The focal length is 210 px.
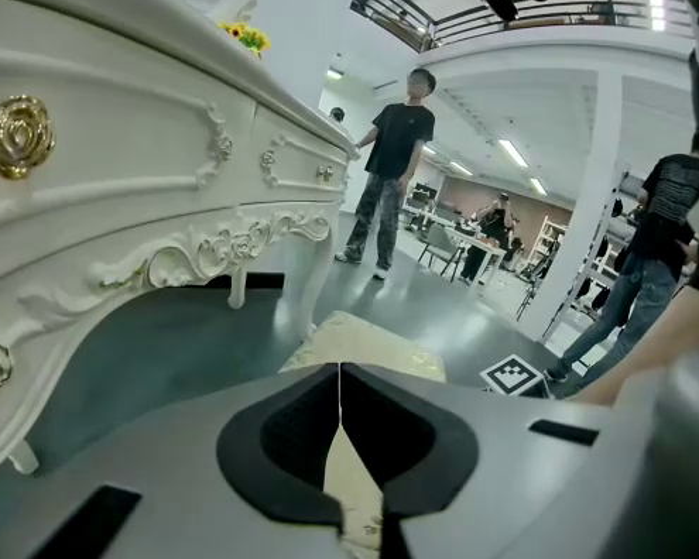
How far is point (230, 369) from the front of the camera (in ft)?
2.190

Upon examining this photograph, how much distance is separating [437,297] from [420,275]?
431 mm

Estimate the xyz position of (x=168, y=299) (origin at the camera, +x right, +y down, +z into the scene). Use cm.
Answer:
(-83.4, 11.0, 80.6)

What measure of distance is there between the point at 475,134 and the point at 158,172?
5.341 meters

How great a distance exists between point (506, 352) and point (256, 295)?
5.479 feet

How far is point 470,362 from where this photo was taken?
112.2 centimetres

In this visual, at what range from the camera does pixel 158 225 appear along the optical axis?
129mm

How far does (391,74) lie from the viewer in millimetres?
2474

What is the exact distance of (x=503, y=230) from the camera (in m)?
2.841

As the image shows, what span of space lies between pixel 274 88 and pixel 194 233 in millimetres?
170

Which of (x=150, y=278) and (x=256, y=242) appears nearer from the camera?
(x=150, y=278)

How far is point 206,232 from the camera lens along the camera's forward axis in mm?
184

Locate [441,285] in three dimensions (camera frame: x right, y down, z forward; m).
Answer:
(0.959, 0.074, 2.149)

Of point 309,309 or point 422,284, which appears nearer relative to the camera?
point 309,309

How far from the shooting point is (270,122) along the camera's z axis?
0.206 meters

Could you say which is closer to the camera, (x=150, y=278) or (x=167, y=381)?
(x=150, y=278)

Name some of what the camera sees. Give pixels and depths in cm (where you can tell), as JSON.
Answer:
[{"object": "cushion", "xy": [360, 343]}, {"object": "hall", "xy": [390, 172], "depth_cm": 167.8}]

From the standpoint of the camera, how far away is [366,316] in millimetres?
1259
